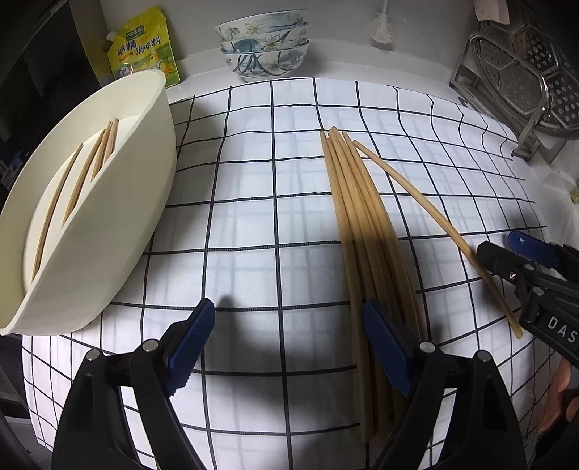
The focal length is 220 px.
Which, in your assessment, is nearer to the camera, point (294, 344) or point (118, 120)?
point (294, 344)

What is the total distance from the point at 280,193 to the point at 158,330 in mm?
128

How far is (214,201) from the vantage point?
15.6 centimetres

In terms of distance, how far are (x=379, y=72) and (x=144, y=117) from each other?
0.373 meters

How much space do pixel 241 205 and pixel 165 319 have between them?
0.307ft

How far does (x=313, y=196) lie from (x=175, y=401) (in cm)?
16.8

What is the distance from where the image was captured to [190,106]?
0.203 metres

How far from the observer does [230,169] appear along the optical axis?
0.169m

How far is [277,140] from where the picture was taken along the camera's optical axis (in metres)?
0.184

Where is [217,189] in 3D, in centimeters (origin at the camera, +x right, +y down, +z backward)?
(-5.5, -4.0, -16.0)

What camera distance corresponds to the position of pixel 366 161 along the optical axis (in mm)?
172

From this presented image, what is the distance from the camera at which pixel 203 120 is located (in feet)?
0.650

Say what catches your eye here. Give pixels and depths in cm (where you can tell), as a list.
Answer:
- cream oval tub (119, 203): 9.0 cm
- yellow seasoning pouch (141, 47)

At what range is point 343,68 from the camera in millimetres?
272

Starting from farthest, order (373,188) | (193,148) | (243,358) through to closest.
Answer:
1. (193,148)
2. (373,188)
3. (243,358)

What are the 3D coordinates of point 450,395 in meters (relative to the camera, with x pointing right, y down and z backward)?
(0.109, 0.103, -0.092)

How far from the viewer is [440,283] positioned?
12.6cm

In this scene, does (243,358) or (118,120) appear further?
(118,120)
